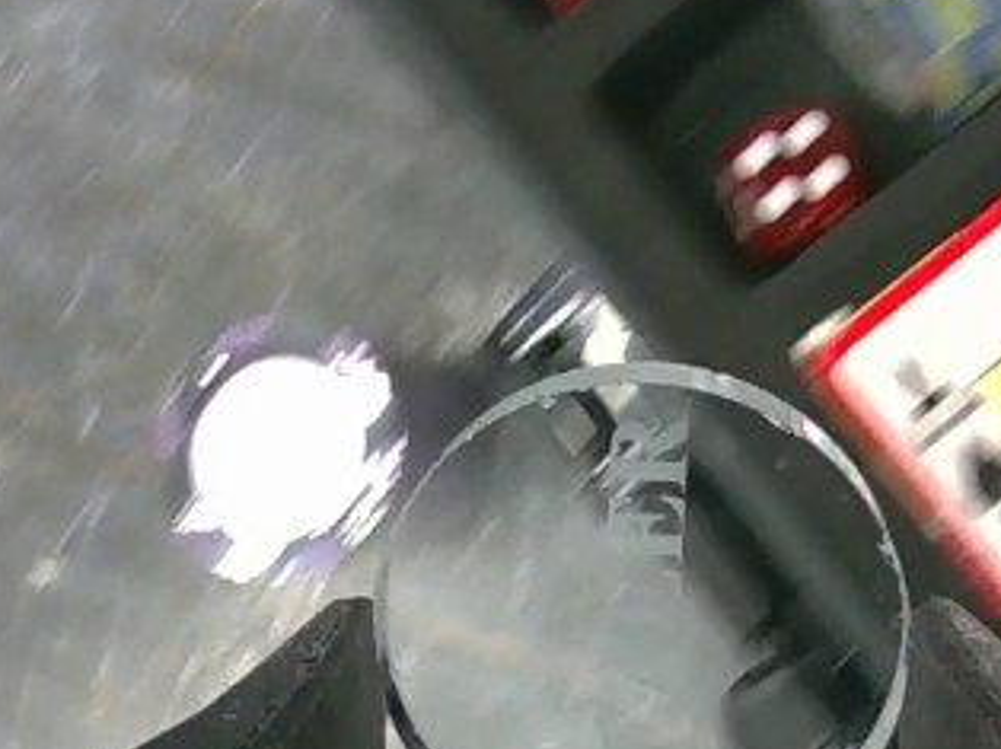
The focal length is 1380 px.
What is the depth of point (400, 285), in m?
0.28
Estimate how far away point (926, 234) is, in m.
0.20
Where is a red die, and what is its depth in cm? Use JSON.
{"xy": [785, 180], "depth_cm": 21.0}
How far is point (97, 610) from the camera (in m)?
0.29
